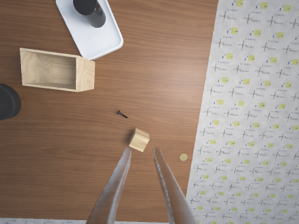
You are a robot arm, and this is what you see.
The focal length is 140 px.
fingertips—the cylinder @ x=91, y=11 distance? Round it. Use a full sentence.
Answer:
The cylinder @ x=91, y=11 sits 10 inches from the gripper's fingertips.
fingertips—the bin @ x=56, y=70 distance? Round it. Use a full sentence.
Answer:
The bin @ x=56, y=70 sits 12 inches from the gripper's fingertips.
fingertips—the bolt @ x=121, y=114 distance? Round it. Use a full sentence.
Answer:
The bolt @ x=121, y=114 sits 9 inches from the gripper's fingertips.
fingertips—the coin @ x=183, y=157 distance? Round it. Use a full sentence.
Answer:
The coin @ x=183, y=157 sits 11 inches from the gripper's fingertips.
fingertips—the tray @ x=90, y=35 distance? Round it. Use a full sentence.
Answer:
The tray @ x=90, y=35 sits 12 inches from the gripper's fingertips.
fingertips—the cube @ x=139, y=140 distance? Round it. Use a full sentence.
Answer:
The cube @ x=139, y=140 sits 8 inches from the gripper's fingertips.
